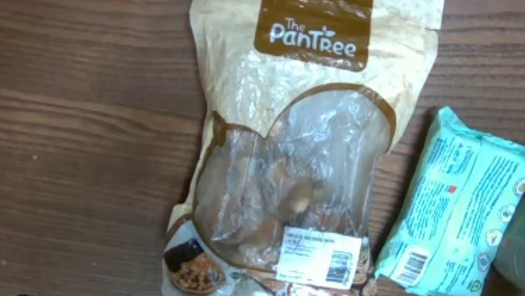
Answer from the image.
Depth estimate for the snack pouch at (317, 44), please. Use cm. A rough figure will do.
The camera is 27 centimetres from the snack pouch at (317, 44).
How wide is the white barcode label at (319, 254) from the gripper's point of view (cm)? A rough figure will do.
Probably around 5 centimetres.
